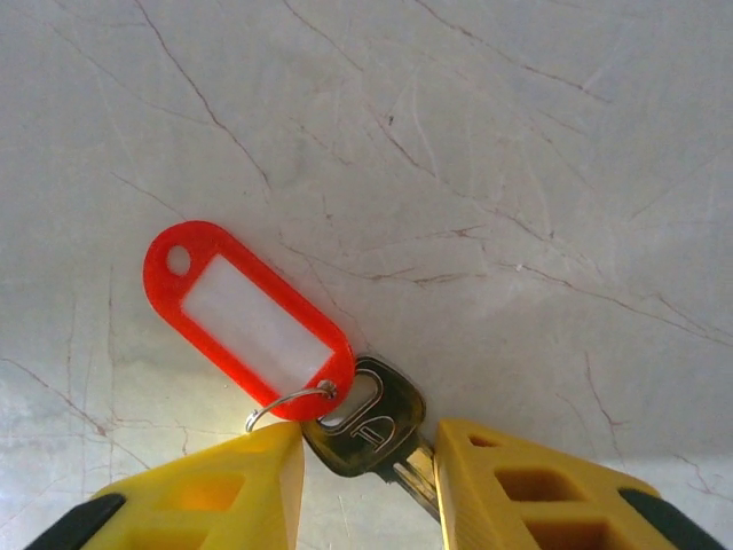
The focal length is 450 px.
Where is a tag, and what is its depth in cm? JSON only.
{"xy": [210, 287], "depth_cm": 9.1}
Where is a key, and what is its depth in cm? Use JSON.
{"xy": [375, 438], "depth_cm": 9.3}
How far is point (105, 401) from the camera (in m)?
0.10
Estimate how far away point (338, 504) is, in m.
0.10
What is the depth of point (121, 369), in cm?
9.6
